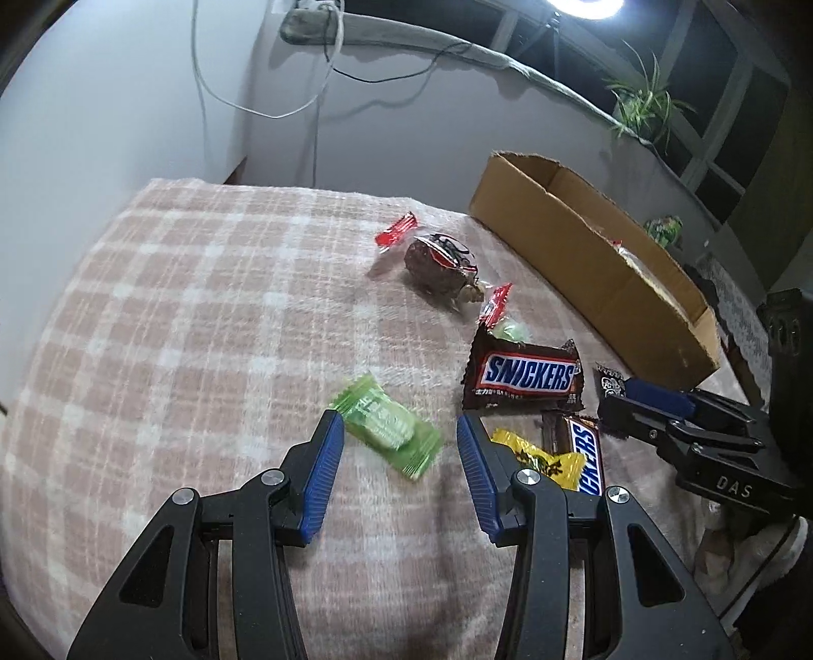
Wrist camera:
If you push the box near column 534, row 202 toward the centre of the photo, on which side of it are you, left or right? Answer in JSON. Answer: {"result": "right"}
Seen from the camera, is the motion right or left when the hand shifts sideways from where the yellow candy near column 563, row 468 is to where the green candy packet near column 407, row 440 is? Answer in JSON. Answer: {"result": "left"}
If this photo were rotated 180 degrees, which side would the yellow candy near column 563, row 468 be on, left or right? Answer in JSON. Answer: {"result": "left"}
